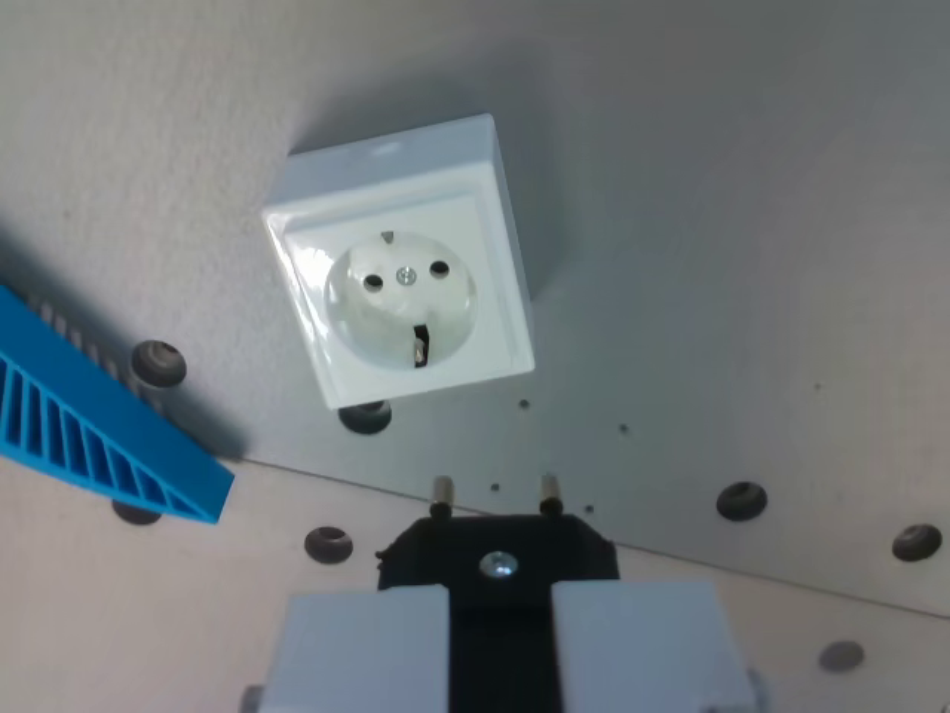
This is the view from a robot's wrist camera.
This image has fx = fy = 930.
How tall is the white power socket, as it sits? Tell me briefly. It stands 49mm high.
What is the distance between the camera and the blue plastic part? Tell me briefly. I'd estimate 283mm.
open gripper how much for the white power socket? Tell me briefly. Around 59mm, I'd say.
